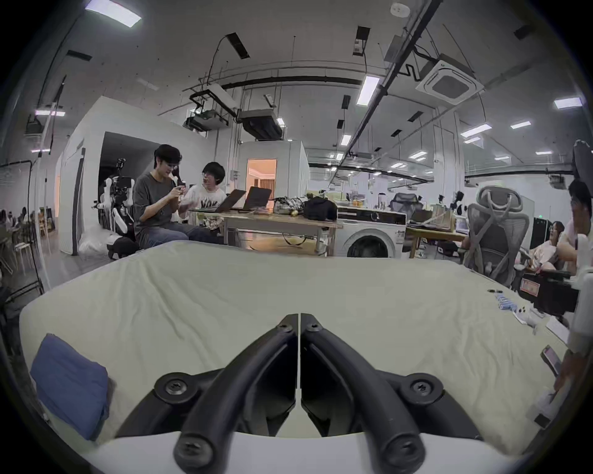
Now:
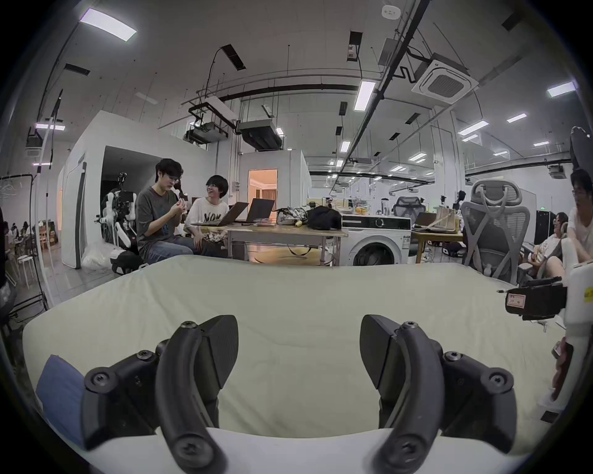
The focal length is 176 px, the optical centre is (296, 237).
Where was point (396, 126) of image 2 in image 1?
[398, 123]
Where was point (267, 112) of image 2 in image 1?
[269, 101]
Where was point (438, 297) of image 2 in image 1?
[428, 291]
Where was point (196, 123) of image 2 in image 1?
[197, 110]
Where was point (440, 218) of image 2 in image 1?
[436, 215]
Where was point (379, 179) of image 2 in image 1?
[378, 174]
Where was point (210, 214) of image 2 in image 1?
[207, 201]
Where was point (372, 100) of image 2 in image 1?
[376, 95]
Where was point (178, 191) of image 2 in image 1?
[176, 177]
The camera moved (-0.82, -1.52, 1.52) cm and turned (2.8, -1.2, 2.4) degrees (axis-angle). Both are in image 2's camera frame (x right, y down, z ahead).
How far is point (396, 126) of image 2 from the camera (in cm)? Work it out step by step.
Match in image 1: (398, 123)
Lens distortion: too large to triangulate
Depth ≈ 608.6 cm
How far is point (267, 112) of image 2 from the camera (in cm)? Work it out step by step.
Match in image 1: (269, 101)
Lens distortion: too large to triangulate
Depth ≈ 559.2 cm
